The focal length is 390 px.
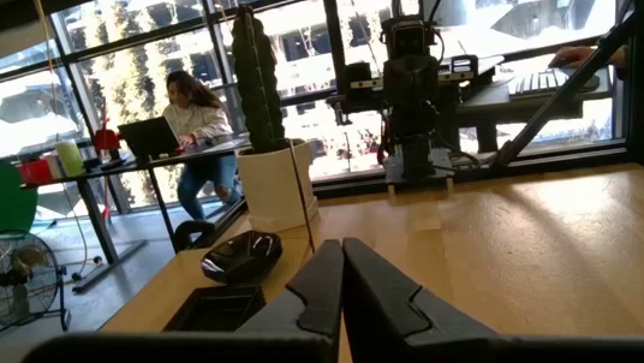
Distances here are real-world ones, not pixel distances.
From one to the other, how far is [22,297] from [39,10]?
7.037 ft

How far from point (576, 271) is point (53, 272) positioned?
257.9cm

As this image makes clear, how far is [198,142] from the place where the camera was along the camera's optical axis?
2307 millimetres

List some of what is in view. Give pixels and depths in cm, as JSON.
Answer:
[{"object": "laptop", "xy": [147, 138], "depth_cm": 207.7}, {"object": "person", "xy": [197, 122], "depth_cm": 253.0}]

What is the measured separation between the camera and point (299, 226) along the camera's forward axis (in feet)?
2.157

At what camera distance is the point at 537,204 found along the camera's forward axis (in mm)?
589

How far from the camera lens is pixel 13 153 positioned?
11.644 ft

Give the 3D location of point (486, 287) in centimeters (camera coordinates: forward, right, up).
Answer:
(40.9, 17.1, -11.1)

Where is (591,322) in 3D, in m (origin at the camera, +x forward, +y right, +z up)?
(0.332, 0.228, -0.120)

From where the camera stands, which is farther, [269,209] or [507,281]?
[269,209]

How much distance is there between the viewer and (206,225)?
0.683 metres

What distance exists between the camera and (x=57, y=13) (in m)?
3.181

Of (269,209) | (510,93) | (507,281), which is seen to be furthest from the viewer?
(510,93)

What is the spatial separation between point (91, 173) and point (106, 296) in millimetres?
740

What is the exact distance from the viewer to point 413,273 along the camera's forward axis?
18.26 inches

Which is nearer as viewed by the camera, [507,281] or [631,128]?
[507,281]

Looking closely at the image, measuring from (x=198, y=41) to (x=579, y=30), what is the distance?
278.4 centimetres

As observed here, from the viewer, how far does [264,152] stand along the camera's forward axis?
65.5cm
